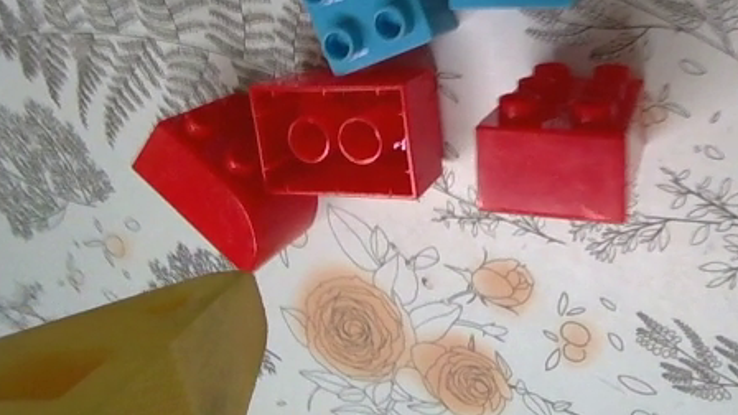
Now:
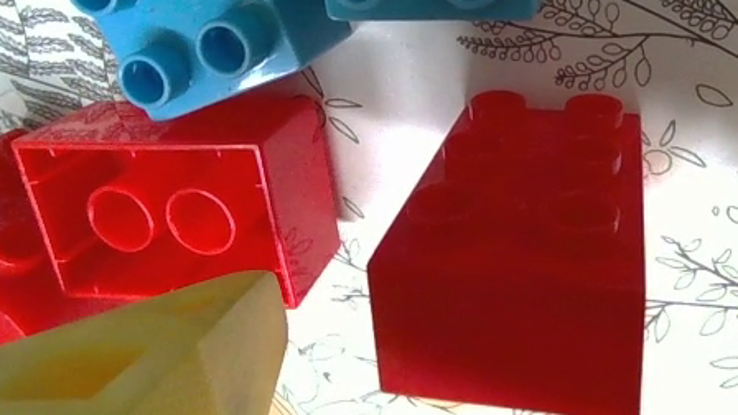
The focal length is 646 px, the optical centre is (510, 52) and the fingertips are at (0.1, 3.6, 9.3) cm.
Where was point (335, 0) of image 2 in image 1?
out of view
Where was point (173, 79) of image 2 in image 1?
[355, 44]
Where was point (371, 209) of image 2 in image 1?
[463, 150]
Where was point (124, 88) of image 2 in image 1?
[323, 52]
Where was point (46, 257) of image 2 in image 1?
[259, 166]
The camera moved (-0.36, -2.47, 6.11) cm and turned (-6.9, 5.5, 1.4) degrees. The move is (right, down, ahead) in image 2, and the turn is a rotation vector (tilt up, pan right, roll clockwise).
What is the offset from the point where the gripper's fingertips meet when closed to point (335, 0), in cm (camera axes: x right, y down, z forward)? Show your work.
Match in image 1: out of view, so can't triangulate
Estimated depth ≈ 9.4 cm
Right of the camera = (x - centre x) × depth / focal length = (335 - 510) × 9.4 / 646 = -2.5 cm
Down from the camera = (y - centre y) × depth / focal length = (0 - 52) × 9.4 / 646 = -0.8 cm
Offset = (right, down, depth) - fingertips = (-2.5, -0.8, 9.4) - (0.1, 3.6, 9.3) = (-2.6, -4.4, 0.1) cm
Between the fingers? no
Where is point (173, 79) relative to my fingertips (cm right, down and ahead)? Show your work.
Match in image 1: (355, 44)
Lens distortion: small
Without the rotation = (355, 44) rotated by (6.9, -5.5, -1.4) degrees = (285, -31)
Parallax in x = 285 - 173 = 112 px
Pixels from centre = 285 - 510 = -225 px
Depth = (focal length × move right - pixels from centre × move ahead) / parallax = (646 × (-0.36) - (-225) × 6.11) / 112 = (-232.56 - (-1374.75)) / 112 = 1142.19 / 112 = 10.2 cm
Right of the camera = (x - centre x) × depth / focal length = (173 - 510) × 10.2 / 646 = -5.3 cm
Down from the camera = (y - centre y) × depth / focal length = (79 - 52) × 10.2 / 646 = 0.4 cm
Offset = (right, down, depth) - fingertips = (-5.3, 0.4, 10.2) - (0.1, 3.6, 9.3) = (-5.4, -3.2, 0.9) cm
Between the fingers? no
